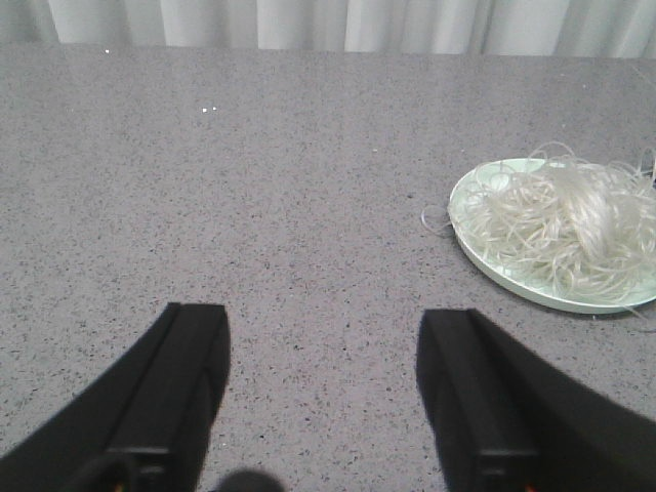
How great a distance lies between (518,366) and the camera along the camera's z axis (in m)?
0.087

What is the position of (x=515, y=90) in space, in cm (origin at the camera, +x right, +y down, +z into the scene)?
(23.9, -17.0, 64.8)

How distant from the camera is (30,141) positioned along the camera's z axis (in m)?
0.530

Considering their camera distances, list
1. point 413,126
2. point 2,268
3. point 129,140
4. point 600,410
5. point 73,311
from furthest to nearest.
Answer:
point 413,126 → point 129,140 → point 2,268 → point 73,311 → point 600,410

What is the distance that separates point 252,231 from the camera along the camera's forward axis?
434 mm

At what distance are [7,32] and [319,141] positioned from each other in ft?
1.733

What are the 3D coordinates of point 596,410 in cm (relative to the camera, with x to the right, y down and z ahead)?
(3.9, 2.7, 7.4)

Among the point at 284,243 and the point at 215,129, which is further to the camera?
the point at 215,129

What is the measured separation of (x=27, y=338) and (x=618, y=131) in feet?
2.003

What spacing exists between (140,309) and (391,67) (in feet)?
1.581

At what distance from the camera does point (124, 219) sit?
1.444 ft

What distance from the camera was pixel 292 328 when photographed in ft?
1.175

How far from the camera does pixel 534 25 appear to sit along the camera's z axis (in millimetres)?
714

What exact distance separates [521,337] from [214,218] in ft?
0.873

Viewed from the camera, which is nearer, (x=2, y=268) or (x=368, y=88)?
(x=2, y=268)

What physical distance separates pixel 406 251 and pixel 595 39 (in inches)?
21.48

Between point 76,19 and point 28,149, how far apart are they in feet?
0.931

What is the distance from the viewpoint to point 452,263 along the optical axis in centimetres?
40.8

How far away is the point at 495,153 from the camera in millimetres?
534

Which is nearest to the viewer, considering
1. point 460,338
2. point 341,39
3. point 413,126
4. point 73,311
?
point 460,338

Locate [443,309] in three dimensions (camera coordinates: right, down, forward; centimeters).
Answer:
(7.7, 5.7, 33.7)

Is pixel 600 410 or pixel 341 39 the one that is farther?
pixel 341 39

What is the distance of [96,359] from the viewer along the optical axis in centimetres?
33.6
